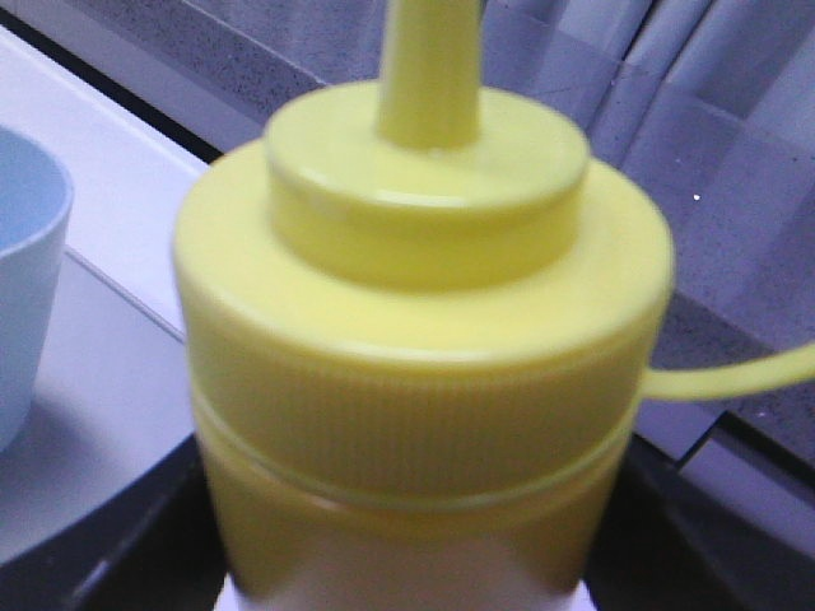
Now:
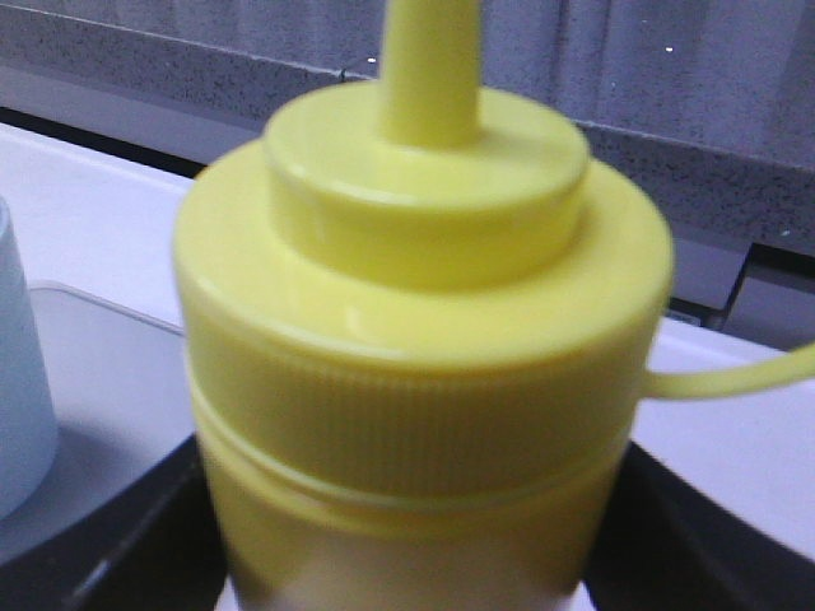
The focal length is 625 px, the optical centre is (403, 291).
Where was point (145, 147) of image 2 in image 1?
[177, 122]
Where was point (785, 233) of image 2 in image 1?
[760, 414]
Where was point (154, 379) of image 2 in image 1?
[134, 378]
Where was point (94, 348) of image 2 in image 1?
[81, 325]
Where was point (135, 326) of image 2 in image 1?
[128, 314]
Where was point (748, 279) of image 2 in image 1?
[711, 441]
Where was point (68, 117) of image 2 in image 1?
[109, 68]
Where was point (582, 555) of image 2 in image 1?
on the gripper
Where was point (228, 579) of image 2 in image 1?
on the gripper
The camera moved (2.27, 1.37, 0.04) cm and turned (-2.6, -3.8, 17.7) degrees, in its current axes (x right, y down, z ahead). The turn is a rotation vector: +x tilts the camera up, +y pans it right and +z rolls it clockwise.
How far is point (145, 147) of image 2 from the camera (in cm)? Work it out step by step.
Match in image 1: (177, 122)
Lens distortion: small
Without the rotation = (177, 122) rotated by (2.6, 3.8, -17.7) degrees = (176, 166)
Shift in x = 176 − 145 = 31 px
Pixels from centre = 176 − 403 = -227 px
Depth = (focal length × move right − pixels from centre × move ahead) / shift = (625 × 2.27 − (-227) × 0.04) / 31 = (1418.75 − (-9.08)) / 31 = 1427.83 / 31 = 46.1 cm
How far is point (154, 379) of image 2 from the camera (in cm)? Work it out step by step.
Match in image 1: (134, 378)
Lens distortion: small
Without the rotation = (134, 378) rotated by (2.6, 3.8, -17.7) degrees = (216, 417)
Shift in x = 216 − 154 = 62 px
Pixels from centre = 216 − 403 = -187 px
Depth = (focal length × move right − pixels from centre × move ahead) / shift = (625 × 2.27 − (-187) × 0.04) / 62 = (1418.75 − (-7.48)) / 62 = 1426.23 / 62 = 23.0 cm
